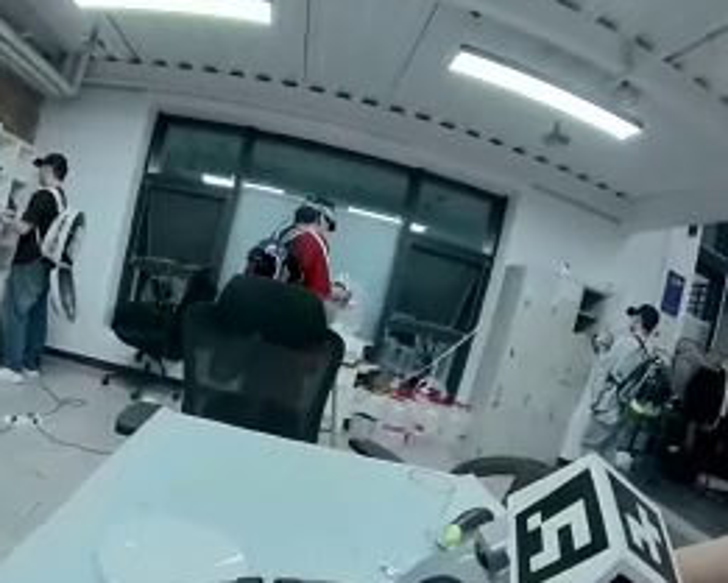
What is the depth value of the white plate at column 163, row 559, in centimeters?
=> 32 cm
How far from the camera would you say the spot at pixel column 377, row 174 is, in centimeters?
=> 419 cm
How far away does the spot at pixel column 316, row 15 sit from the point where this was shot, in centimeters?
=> 260 cm
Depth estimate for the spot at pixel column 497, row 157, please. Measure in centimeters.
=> 397 cm
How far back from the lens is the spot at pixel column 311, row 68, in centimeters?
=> 329 cm
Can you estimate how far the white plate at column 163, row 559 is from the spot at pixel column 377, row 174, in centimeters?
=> 412 cm
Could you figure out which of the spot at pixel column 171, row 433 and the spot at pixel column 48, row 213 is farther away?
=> the spot at pixel column 48, row 213
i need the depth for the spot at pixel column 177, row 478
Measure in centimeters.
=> 51 cm
